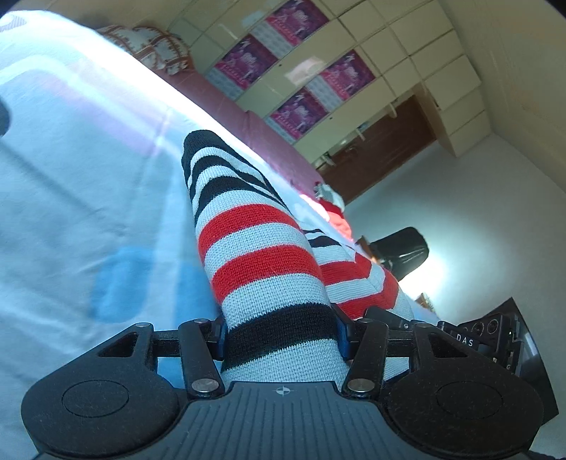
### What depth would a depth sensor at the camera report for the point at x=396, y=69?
223 centimetres

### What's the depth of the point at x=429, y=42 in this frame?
197 centimetres

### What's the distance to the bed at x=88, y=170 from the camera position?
16 centimetres

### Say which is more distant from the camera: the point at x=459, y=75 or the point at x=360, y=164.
the point at x=360, y=164

